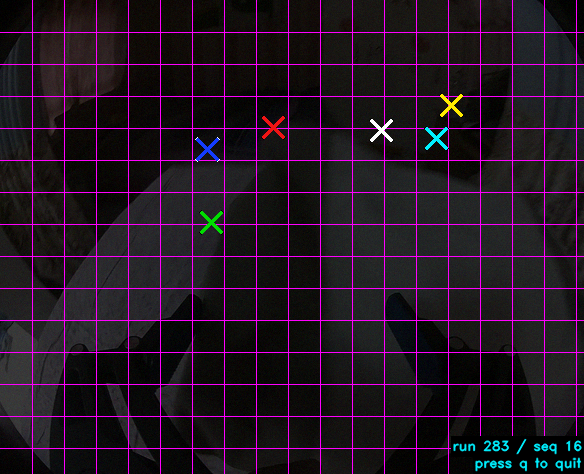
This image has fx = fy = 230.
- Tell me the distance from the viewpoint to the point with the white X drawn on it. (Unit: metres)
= 2.20
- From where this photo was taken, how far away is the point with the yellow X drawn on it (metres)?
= 1.70
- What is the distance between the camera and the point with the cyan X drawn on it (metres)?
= 1.57
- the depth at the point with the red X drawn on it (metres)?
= 1.20
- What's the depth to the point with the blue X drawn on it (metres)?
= 1.13
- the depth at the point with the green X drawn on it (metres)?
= 0.29
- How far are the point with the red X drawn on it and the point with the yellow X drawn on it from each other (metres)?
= 2.07
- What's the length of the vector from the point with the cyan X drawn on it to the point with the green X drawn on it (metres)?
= 2.06
